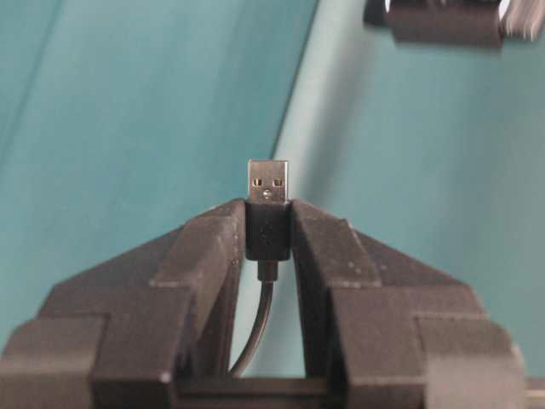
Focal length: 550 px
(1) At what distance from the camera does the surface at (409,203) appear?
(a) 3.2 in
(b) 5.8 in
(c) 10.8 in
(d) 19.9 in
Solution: d
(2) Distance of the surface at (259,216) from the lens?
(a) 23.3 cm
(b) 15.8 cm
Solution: b
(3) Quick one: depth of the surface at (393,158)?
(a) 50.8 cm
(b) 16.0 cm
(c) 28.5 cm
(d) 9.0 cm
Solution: a
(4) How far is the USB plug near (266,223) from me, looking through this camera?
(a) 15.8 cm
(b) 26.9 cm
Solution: a
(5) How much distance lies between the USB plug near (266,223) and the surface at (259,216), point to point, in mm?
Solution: 3 mm
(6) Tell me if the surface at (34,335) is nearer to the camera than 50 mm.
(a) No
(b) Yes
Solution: a
